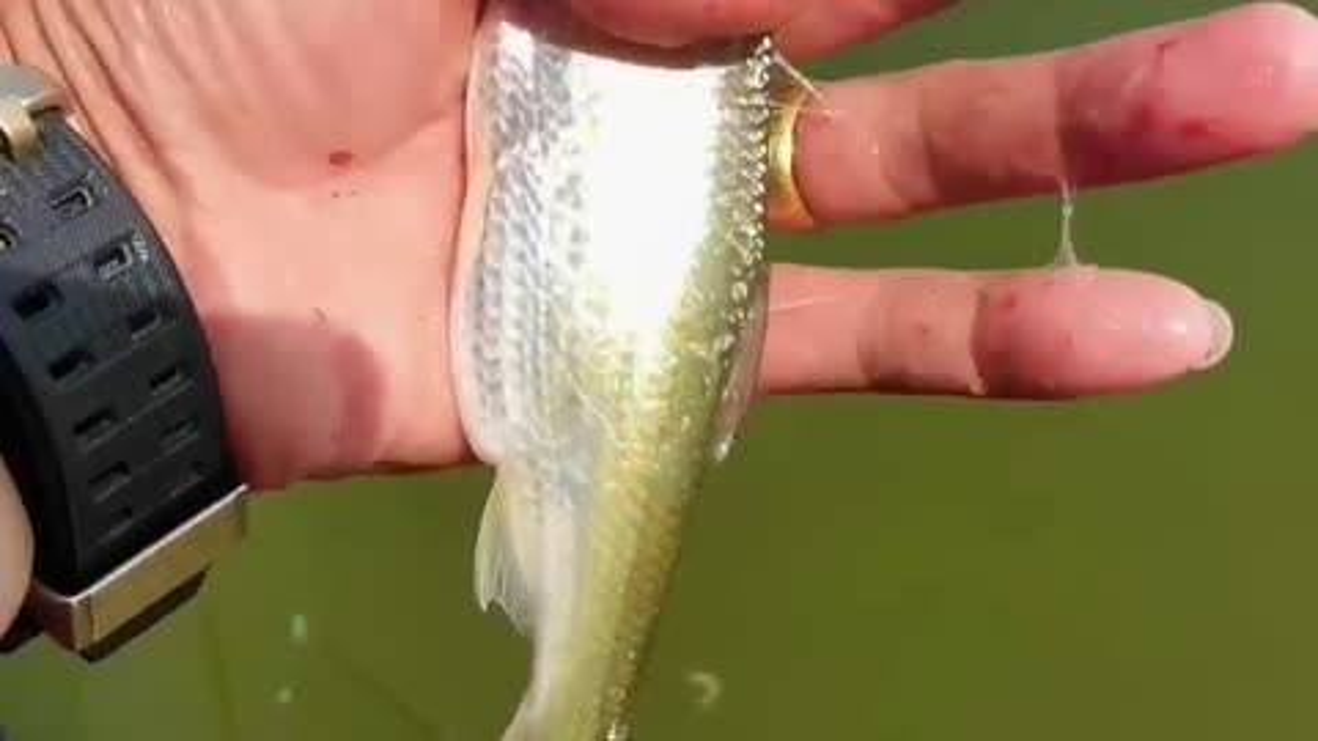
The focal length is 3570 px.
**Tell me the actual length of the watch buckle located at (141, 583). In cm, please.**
Approximately 2.5 centimeters

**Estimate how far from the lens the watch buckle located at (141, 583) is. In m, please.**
Approximately 0.389 meters

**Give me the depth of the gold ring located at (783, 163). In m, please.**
Approximately 0.448 meters

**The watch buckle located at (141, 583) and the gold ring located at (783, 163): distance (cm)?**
Approximately 10.6 centimeters

